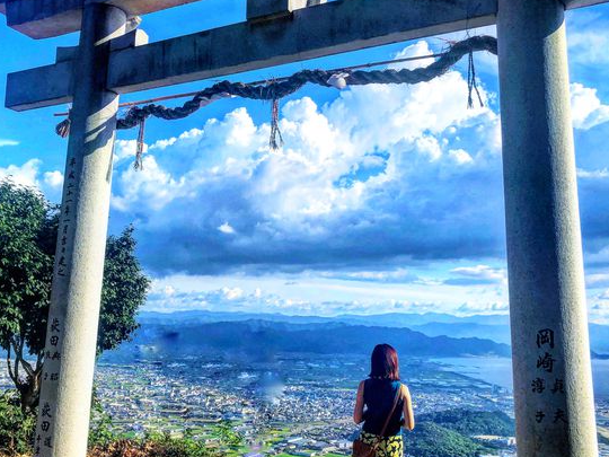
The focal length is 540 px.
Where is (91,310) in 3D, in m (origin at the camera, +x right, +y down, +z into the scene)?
(-1.80, 0.70, 4.47)

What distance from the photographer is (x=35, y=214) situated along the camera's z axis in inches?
325

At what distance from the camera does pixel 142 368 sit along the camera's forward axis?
13834 millimetres

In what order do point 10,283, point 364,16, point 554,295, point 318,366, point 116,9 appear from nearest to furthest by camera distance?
1. point 554,295
2. point 364,16
3. point 116,9
4. point 10,283
5. point 318,366

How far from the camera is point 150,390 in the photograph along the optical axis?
11.9 meters

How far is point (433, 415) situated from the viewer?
8397 millimetres

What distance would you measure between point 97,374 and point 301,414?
4121 millimetres

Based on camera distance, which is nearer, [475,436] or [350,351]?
[475,436]

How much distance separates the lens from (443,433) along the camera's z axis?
25.7 ft

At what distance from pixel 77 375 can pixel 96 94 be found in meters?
2.47

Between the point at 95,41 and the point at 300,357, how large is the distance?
1085 cm

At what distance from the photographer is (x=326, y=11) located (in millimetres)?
4136

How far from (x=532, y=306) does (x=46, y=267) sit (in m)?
6.81

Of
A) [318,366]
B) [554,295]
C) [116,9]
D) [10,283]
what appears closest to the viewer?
[554,295]

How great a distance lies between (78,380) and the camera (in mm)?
4324

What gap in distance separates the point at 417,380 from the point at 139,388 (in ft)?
20.1

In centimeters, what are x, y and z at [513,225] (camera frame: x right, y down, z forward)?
(122, -2, 329)

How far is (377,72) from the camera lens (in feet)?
14.0

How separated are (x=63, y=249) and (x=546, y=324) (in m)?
3.66

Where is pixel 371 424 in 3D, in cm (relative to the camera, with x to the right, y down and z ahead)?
(50, 147, 410)

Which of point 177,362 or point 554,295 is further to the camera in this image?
point 177,362

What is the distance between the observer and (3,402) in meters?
8.50

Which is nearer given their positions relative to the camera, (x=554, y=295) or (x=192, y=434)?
(x=554, y=295)
